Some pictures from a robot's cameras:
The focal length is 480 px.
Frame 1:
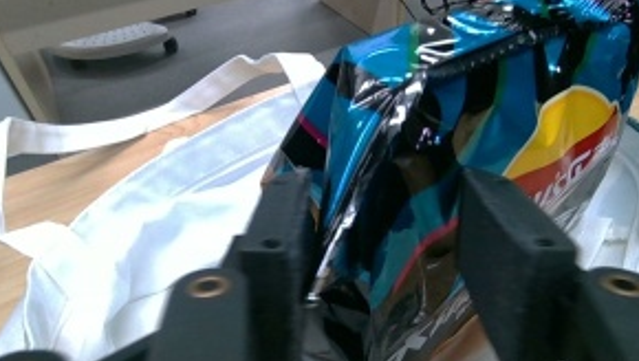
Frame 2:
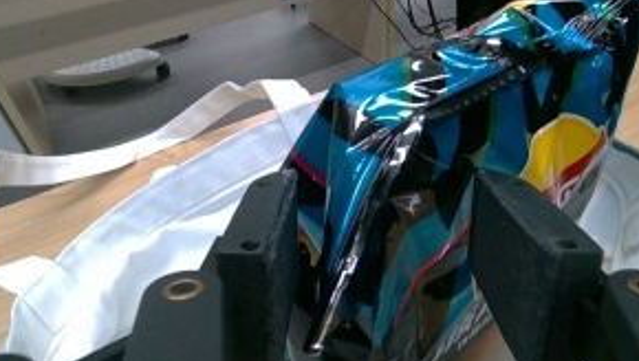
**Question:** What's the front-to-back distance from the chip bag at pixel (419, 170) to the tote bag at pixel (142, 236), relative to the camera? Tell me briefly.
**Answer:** About 18.2cm further away.

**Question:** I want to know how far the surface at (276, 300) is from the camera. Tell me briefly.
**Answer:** The depth is 8.1cm.

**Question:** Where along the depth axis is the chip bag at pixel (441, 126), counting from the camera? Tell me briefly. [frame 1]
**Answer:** I'd say 9.5cm.

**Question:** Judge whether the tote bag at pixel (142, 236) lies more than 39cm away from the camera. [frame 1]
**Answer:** No.

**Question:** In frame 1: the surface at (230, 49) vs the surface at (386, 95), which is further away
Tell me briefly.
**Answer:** The surface at (230, 49).

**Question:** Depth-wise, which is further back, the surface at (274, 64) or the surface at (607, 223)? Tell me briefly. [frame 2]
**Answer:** I'd go with the surface at (274, 64).

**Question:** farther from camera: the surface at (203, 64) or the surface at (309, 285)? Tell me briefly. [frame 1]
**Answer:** Looks like the surface at (203, 64).

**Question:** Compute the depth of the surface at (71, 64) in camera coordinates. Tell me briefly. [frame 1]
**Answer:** About 178.6cm from the camera.

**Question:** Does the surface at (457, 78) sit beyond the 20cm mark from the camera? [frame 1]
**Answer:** No.

